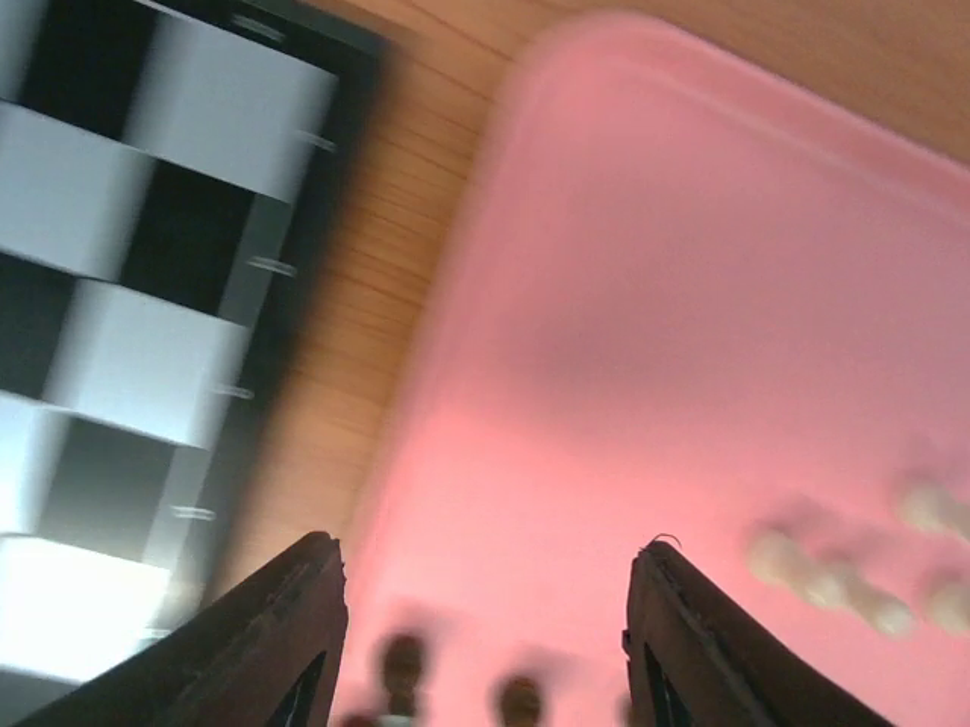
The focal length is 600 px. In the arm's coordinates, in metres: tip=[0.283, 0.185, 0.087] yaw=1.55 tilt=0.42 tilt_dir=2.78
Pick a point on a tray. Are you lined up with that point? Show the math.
Tray: at (650, 349)
Going straight down, the gripper lands at: (455, 468)
Offset right in the picture ≈ 0.056 m
Offset up in the picture ≈ 0.034 m
Picture right, in the arm's axes = (cos(yaw), sin(yaw)) = (cos(1.55), sin(1.55)) = (0.021, 1.000)
Picture up, in the arm's axes = (-sin(yaw), cos(yaw)) = (-1.000, 0.021)
Move = offset right × picture right + offset up × picture up = 0.056 × (0.021, 1.000) + 0.034 × (-1.000, 0.021) = (-0.033, 0.057) m
Goal = tip + move = (0.283, 0.185) + (-0.033, 0.057) = (0.250, 0.242) m
Distance to move = √((-0.033)² + 0.057²) = 0.066 m
Lined up (within 0.02 m)? 0.066 ≥ 0.02, so no
